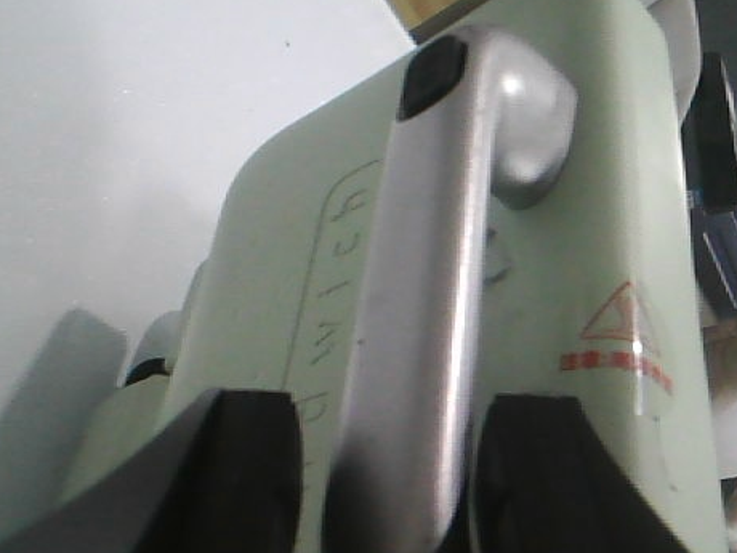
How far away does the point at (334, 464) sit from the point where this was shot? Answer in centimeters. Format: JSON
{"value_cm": 11.5}
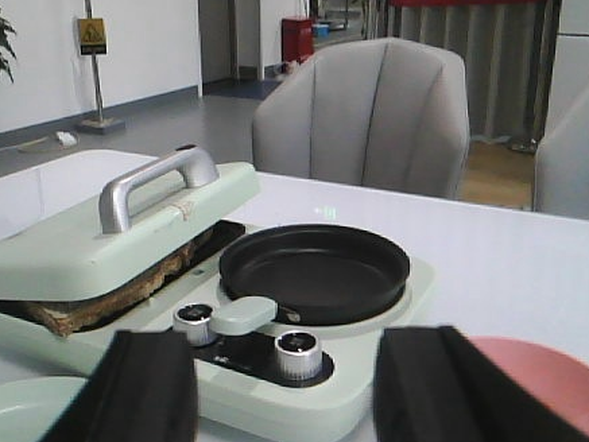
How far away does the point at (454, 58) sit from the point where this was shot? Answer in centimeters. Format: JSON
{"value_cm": 137.1}
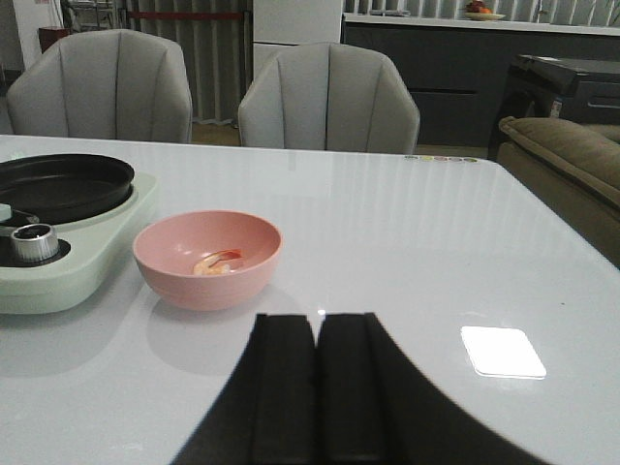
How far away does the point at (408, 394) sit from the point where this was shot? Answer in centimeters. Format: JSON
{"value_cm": 7.8}
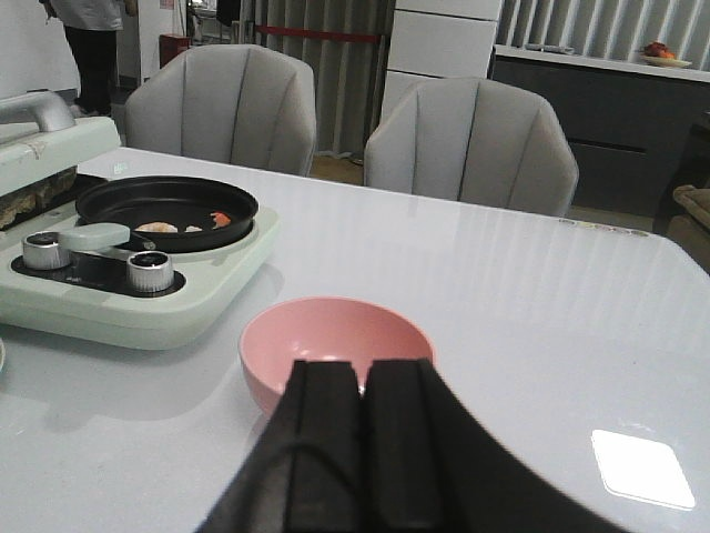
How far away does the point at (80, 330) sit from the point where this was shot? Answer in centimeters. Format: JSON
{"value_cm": 39.9}
